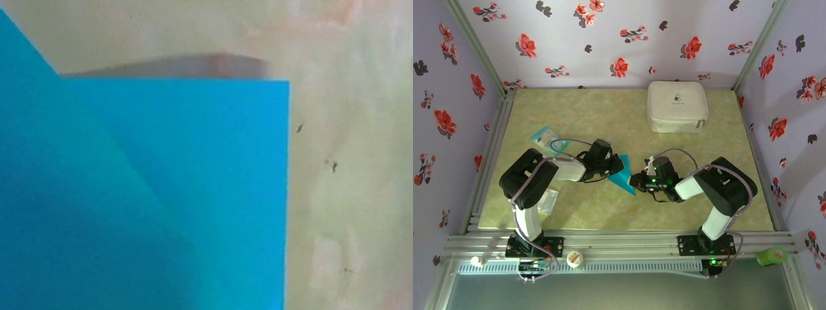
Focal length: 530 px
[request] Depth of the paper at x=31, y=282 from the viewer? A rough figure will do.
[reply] around 3 inches
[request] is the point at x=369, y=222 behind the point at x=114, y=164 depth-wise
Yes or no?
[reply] yes
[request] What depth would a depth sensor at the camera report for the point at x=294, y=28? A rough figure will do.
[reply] around 5 inches
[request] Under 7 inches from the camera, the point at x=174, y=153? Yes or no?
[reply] yes
